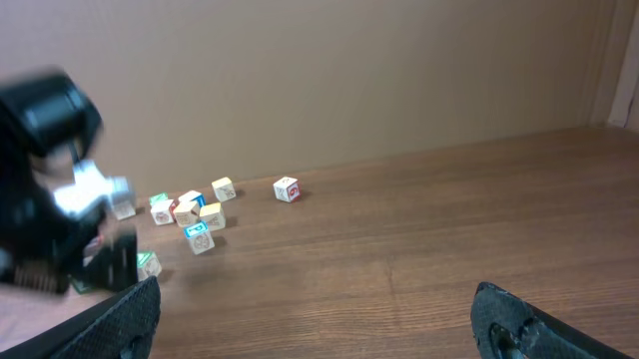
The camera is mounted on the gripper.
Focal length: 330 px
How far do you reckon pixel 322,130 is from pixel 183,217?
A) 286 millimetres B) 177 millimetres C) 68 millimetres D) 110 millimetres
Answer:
A
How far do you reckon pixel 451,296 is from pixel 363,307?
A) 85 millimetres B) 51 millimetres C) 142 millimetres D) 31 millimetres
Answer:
A
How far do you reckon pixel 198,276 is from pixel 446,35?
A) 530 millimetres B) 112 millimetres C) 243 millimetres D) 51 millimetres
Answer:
A
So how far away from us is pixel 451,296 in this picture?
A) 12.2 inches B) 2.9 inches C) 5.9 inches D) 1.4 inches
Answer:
A
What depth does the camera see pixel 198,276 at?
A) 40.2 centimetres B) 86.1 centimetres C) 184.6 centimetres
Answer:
A
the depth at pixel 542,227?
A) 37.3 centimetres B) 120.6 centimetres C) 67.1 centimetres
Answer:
A
